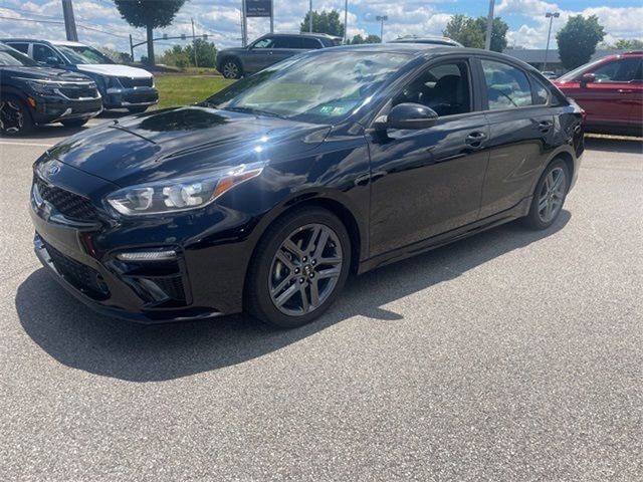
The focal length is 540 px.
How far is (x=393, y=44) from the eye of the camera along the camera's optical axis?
14.3ft

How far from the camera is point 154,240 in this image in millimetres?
2639

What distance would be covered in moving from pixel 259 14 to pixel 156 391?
1561 inches

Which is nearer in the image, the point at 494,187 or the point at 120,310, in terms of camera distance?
the point at 120,310

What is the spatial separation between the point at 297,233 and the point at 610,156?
8366mm

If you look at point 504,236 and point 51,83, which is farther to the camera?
point 51,83

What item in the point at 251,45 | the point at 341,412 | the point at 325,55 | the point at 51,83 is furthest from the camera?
the point at 251,45

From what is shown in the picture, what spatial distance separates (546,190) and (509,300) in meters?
1.85

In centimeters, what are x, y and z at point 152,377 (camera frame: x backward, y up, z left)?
(-271, -69, 86)

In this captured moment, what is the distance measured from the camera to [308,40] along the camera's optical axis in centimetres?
1930

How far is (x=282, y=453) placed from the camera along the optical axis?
2.23 meters

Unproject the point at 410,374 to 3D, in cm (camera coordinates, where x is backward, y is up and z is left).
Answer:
(-281, -70, -47)

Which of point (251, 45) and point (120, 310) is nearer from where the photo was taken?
point (120, 310)

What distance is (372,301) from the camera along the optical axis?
3621 mm

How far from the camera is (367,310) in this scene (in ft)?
11.5

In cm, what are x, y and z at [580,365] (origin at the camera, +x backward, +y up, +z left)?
(-296, -69, -143)

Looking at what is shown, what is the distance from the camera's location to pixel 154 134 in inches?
130

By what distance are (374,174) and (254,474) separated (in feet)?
6.25

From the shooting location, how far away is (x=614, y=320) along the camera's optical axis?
3.46m

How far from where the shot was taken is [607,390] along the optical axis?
274 cm

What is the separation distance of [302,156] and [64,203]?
1324mm

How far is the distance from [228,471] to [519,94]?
158 inches

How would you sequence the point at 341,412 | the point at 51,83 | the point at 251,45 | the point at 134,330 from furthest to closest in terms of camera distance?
the point at 251,45 → the point at 51,83 → the point at 134,330 → the point at 341,412
